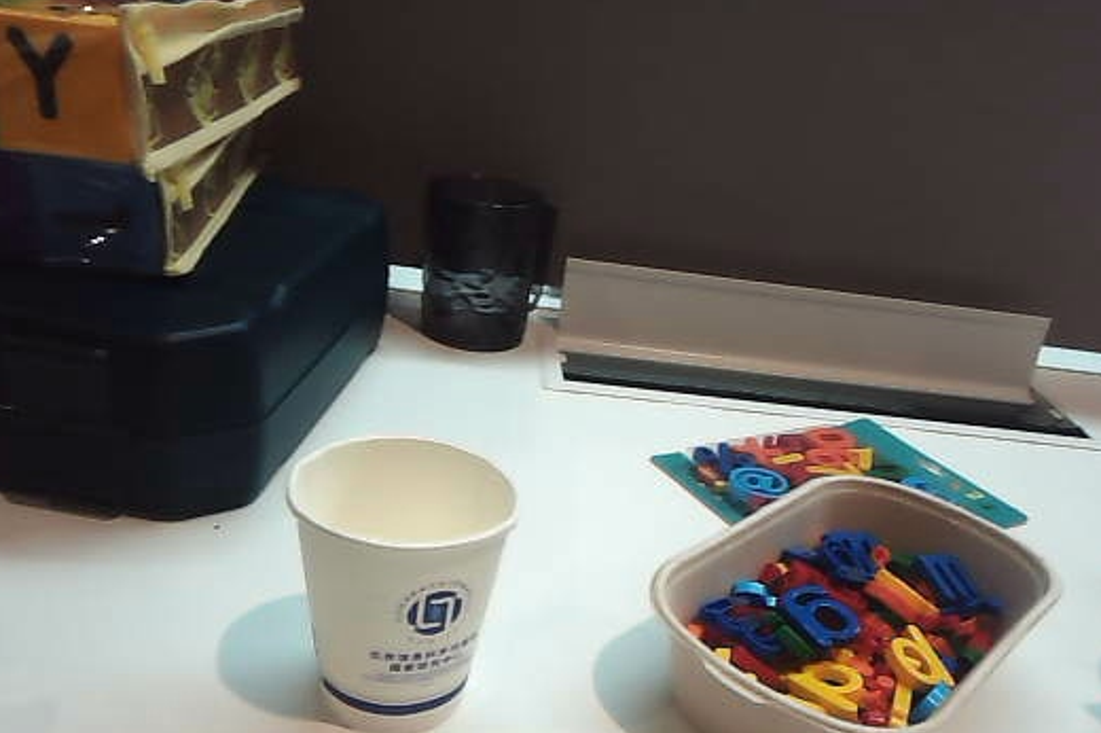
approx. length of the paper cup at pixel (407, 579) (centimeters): 10
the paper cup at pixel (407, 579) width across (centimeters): 6
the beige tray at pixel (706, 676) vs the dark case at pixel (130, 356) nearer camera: beige tray
